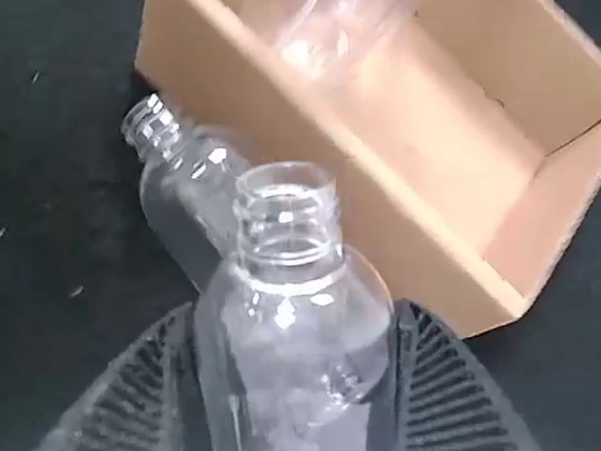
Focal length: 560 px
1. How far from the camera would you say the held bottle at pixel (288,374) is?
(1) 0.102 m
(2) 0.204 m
(1) 0.102 m
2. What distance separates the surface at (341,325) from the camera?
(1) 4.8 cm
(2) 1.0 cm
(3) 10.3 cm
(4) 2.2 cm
(3) 10.3 cm
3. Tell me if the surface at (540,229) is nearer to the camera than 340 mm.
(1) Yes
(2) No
(1) Yes
